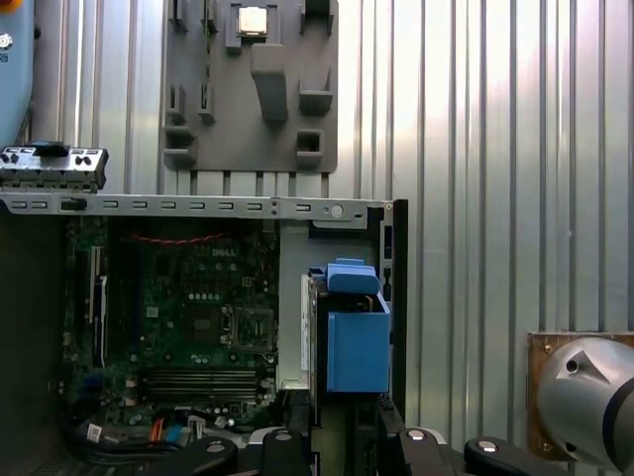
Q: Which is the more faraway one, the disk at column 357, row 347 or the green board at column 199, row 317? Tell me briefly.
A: The green board is the farther one.
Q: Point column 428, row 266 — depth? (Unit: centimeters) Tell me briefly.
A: Approximately 48 cm.
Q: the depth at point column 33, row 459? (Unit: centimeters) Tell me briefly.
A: It's about 40 cm away.
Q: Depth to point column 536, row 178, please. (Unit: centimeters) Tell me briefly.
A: Roughly 49 cm from the viewpoint.
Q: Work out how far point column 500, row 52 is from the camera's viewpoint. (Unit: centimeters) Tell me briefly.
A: 50 cm.
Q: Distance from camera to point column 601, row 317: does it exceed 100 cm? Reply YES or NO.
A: NO
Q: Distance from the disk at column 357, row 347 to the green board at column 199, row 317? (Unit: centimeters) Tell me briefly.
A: About 36 cm apart.
